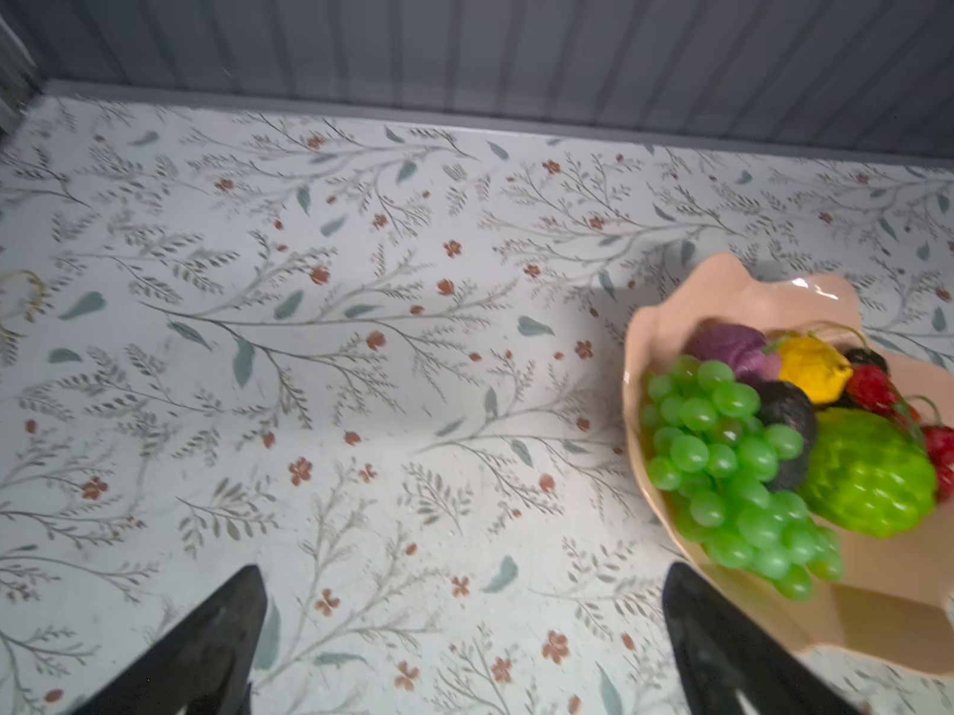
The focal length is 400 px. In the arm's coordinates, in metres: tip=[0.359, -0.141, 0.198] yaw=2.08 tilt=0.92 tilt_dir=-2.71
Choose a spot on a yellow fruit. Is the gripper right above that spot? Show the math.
Yellow fruit: pixel (816, 368)
Spot straight below the gripper: (427, 573)
Offset right in the image: about 0.263 m
Offset up in the image: about 0.118 m
Image right, in the arm's axes = (cos(yaw), sin(yaw)) = (cos(2.08), sin(2.08)) = (-0.487, 0.873)
Image up, in the arm's axes = (-sin(yaw), cos(yaw)) = (-0.873, -0.487)
Move = offset right * image right + offset up * image up = 0.263 * (-0.487, 0.873) + 0.118 * (-0.873, -0.487) = (-0.231, 0.172) m
Target = tip + move = (0.359, -0.141) + (-0.231, 0.172) = (0.128, 0.031) m
Distance to move = sqrt((-0.231)^2 + 0.172^2) = 0.288 m
Lined up (within 0.02 m)? 0.288 >= 0.02, so no
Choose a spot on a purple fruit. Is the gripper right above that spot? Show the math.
Purple fruit: pixel (733, 344)
Spot straight below the gripper: (427, 573)
Offset right in the image: about 0.208 m
Offset up in the image: about 0.134 m
Image right, in the arm's axes = (cos(yaw), sin(yaw)) = (cos(2.08), sin(2.08)) = (-0.487, 0.873)
Image up, in the arm's axes = (-sin(yaw), cos(yaw)) = (-0.873, -0.487)
Move = offset right * image right + offset up * image up = 0.208 * (-0.487, 0.873) + 0.134 * (-0.873, -0.487) = (-0.218, 0.116) m
Target = tip + move = (0.359, -0.141) + (-0.218, 0.116) = (0.141, -0.025) m
Distance to move = sqrt((-0.218)^2 + 0.116^2) = 0.247 m
Lined up (within 0.02 m)? 0.247 >= 0.02, so no
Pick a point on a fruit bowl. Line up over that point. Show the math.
Fruit bowl: pixel (876, 614)
Spot straight below the gripper: (427, 573)
Offset right in the image: about 0.264 m
Offset up in the image: about -0.021 m
Image right, in the arm's axes = (cos(yaw), sin(yaw)) = (cos(2.08), sin(2.08)) = (-0.487, 0.873)
Image up, in the arm's axes = (-sin(yaw), cos(yaw)) = (-0.873, -0.487)
Move = offset right * image right + offset up * image up = 0.264 * (-0.487, 0.873) + (-0.021) * (-0.873, -0.487) = (-0.110, 0.241) m
Target = tip + move = (0.359, -0.141) + (-0.110, 0.241) = (0.249, 0.100) m
Distance to move = sqrt((-0.110)^2 + 0.241^2) = 0.265 m
Already lined up (within 0.02 m)? 0.265 >= 0.02, so no
